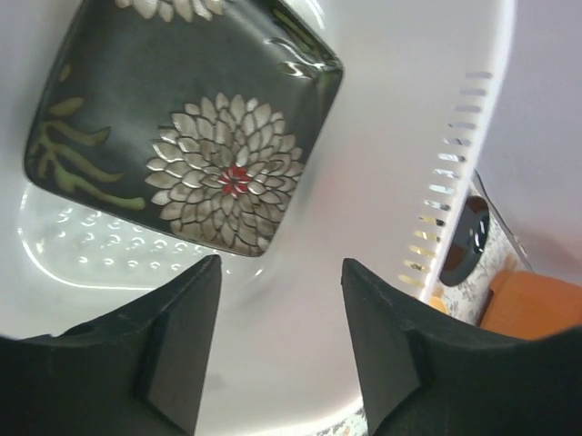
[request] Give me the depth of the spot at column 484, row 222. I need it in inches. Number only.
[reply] 22.6
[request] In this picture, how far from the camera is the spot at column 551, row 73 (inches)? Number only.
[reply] 13.1
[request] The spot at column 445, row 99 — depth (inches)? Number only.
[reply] 10.1
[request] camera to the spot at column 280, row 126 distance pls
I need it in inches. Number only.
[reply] 12.1
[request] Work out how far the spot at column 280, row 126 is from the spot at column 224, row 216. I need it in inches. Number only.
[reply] 3.6
